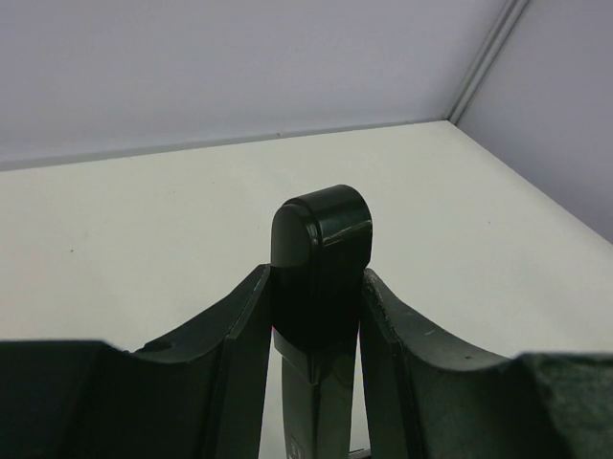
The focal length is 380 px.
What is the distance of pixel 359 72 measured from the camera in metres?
0.586

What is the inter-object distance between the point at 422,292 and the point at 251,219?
199 millimetres

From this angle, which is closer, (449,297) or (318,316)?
(318,316)

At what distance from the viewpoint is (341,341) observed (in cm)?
12.7

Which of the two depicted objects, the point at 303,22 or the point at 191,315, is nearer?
the point at 191,315

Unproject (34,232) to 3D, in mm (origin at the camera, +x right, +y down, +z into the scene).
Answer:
(-242, 2, 324)

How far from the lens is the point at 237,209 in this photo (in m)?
0.412

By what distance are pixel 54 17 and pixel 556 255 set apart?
64.2 centimetres

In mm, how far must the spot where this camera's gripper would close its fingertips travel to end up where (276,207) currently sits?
289

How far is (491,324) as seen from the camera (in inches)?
15.34

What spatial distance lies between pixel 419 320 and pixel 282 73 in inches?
19.07

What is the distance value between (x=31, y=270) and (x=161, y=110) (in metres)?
0.239

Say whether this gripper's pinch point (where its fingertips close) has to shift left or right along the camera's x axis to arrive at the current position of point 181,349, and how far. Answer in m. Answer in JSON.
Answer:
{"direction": "left", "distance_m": 0.025}

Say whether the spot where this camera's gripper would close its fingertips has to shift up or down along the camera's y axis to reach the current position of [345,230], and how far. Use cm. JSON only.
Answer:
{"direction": "up", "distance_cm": 1.9}

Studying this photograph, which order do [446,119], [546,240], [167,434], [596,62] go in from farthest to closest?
[446,119] > [596,62] > [546,240] > [167,434]

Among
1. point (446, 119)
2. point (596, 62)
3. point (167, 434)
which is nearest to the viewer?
point (167, 434)

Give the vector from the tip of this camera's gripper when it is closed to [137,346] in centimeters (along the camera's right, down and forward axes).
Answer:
(-13.1, 6.8, 12.9)

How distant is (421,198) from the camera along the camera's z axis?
1.731 feet

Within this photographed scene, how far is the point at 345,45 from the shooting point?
0.534 meters

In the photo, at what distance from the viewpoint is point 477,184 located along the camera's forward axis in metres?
0.604

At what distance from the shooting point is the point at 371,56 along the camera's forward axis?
57.6 cm

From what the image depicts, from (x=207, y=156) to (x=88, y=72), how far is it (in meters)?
0.149

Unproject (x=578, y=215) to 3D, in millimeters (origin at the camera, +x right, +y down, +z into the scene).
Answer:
(478, -26, 663)

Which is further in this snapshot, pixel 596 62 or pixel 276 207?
pixel 596 62

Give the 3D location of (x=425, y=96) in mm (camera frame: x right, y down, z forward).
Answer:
(222, -261, 723)

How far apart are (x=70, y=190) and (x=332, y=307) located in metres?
0.356

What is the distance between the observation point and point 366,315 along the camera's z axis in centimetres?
11.3
